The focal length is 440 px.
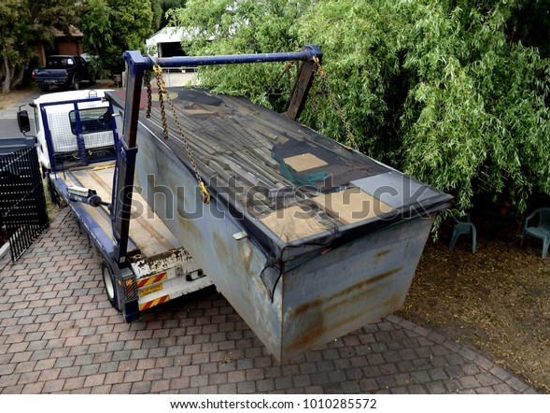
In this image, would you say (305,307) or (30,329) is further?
(30,329)

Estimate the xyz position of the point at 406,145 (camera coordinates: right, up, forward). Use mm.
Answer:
(1782, 828, 5951)

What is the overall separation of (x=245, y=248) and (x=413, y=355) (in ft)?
9.93

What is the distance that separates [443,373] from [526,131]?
10.3 feet

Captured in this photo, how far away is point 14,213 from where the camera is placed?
301 inches

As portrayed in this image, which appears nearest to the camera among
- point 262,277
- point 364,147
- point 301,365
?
point 262,277

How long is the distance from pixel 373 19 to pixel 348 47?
0.47 m

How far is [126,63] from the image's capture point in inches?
156

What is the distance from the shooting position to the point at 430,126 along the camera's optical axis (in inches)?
206

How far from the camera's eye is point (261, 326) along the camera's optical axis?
11.9 feet

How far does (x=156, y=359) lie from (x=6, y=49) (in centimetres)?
1771

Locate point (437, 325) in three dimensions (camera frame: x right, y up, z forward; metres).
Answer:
(2.17, -1.59, 5.87)

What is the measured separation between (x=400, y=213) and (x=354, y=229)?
50 centimetres

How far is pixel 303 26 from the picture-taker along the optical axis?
6705 mm

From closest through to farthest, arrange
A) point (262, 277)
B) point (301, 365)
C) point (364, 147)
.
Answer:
point (262, 277) < point (301, 365) < point (364, 147)

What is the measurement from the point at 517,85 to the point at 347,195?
3388 mm

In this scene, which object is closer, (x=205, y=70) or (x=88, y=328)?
(x=88, y=328)

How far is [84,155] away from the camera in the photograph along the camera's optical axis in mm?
7591

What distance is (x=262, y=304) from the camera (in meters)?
3.49

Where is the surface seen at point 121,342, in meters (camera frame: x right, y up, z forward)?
(-1.87, -1.66, 5.36)

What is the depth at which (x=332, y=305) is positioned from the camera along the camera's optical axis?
12.1ft

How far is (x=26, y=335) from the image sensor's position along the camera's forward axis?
17.8ft

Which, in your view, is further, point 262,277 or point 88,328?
point 88,328
